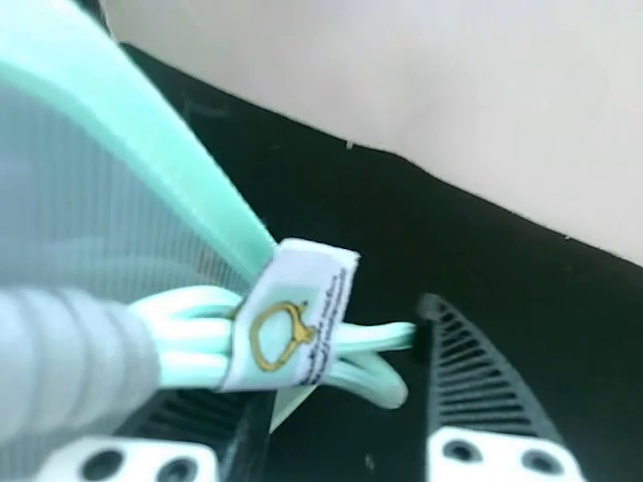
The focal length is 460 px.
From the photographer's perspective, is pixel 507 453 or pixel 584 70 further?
pixel 584 70

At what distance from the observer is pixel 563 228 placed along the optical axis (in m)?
0.320

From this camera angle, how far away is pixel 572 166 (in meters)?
0.289

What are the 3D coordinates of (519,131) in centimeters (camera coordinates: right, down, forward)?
(13.0, -6.7, 29.5)

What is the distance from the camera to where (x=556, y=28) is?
241 millimetres

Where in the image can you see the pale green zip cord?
(347, 346)

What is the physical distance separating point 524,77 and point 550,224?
110 millimetres

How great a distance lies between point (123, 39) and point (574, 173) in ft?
1.574

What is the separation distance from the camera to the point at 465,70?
290mm

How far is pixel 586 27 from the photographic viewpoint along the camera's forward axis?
23.1 cm

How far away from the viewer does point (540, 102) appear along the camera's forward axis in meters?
0.274

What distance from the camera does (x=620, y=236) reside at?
299 mm

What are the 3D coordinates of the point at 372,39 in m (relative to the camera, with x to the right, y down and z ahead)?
(0.037, -0.136, 0.318)

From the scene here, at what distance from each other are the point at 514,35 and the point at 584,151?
8.2 centimetres

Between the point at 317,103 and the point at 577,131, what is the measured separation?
20.4cm

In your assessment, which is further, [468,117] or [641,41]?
[468,117]

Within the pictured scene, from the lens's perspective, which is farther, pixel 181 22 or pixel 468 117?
pixel 181 22

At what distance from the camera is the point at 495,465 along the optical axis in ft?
0.241
